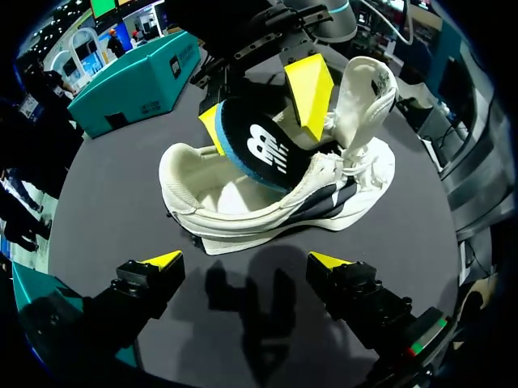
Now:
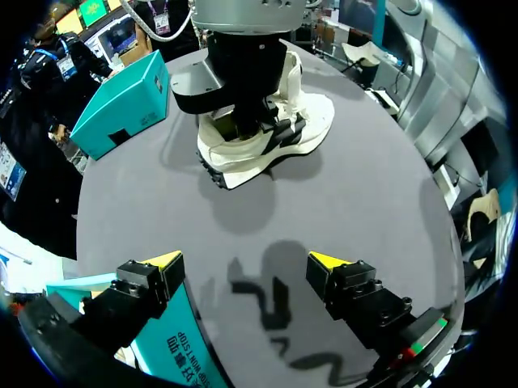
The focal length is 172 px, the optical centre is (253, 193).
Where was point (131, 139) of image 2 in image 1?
[129, 126]
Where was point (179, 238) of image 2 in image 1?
hidden
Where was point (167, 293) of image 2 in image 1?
on the gripper
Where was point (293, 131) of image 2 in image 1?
[334, 203]
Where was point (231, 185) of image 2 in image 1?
[211, 251]
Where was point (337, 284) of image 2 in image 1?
on the gripper
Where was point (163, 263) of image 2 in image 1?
on the gripper
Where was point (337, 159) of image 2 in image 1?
[375, 247]
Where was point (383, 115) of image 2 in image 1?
[437, 185]
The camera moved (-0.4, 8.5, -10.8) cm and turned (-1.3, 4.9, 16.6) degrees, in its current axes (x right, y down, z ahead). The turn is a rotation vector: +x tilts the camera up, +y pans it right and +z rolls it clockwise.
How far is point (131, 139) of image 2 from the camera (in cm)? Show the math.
Match in image 1: (129, 126)
Lens distortion: too large to triangulate
Estimated depth ≈ 38.4 cm
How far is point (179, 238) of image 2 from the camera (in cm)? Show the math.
Match in image 1: hidden, so can't triangulate
Estimated depth ≈ 26.1 cm
